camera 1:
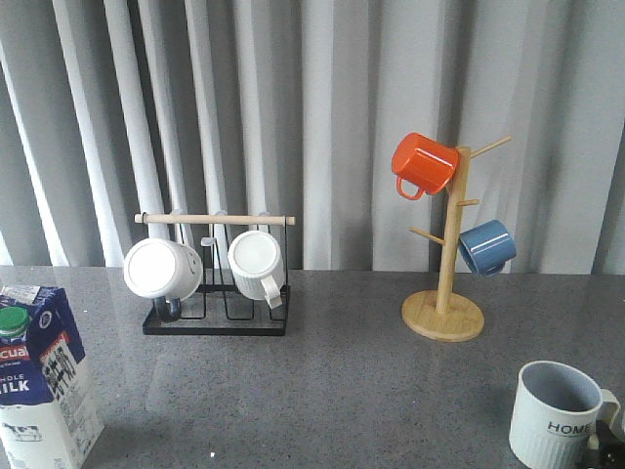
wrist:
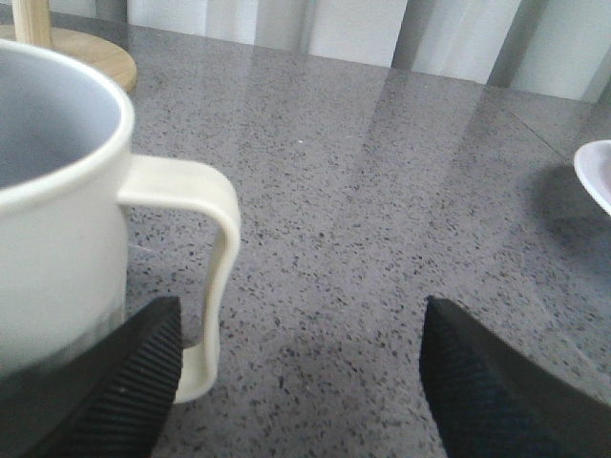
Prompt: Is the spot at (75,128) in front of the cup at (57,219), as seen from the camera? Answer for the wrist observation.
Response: no

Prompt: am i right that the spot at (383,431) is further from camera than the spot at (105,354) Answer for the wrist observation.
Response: yes

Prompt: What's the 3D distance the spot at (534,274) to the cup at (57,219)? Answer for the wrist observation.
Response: approx 9.3 inches

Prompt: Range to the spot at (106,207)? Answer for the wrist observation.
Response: Its depth is about 3.7 inches.

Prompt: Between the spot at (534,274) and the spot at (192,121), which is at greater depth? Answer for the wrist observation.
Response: The farther one is the spot at (192,121).

